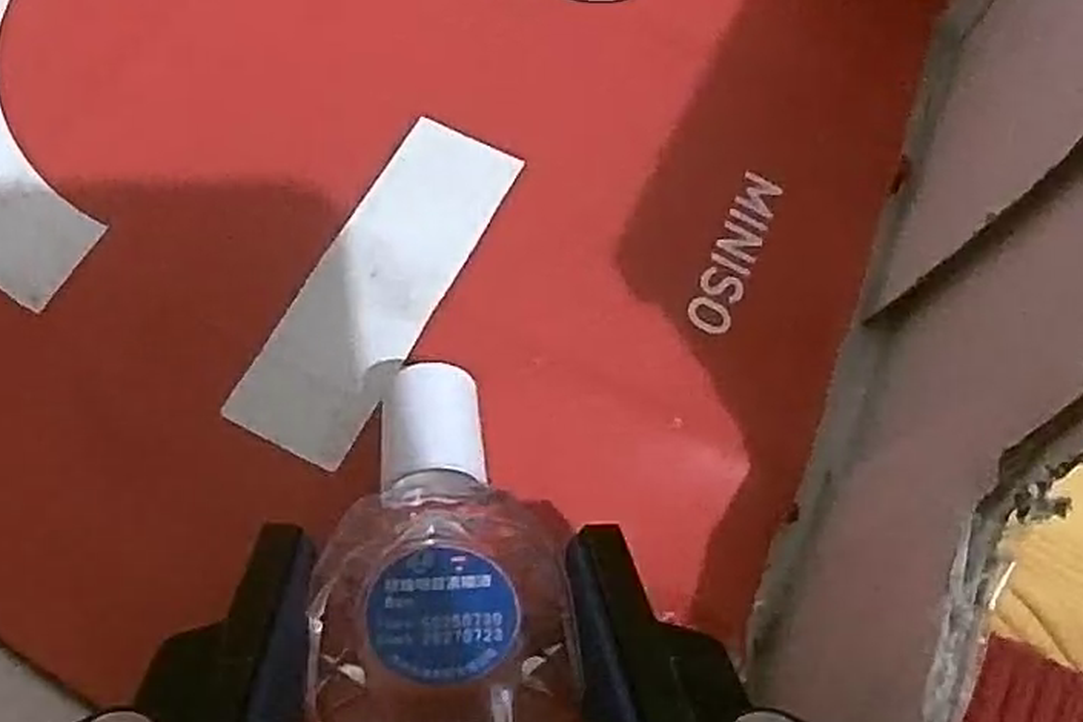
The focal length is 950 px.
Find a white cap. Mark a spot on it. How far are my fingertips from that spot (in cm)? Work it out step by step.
Where the fingertips would meet: at (440, 574), depth ≈ 12.9 cm
White cap: at (427, 410), depth ≈ 12.7 cm
Forward = object depth - fingertip depth = 12.7 - 12.9 = -0.2 cm
Right of the fingertips ≈ -0.2 cm
Down from the fingertips ≈ -2.3 cm
Distance = √(forward² + right² + down²) = √((-0.2)² + (-0.2)² + (-2.3)²) = 2.3 cm
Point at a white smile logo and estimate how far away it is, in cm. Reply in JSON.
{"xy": [308, 390], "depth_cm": 14.4}
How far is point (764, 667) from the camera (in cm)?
12.6
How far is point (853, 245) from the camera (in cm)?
16.1
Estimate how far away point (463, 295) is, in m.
0.153
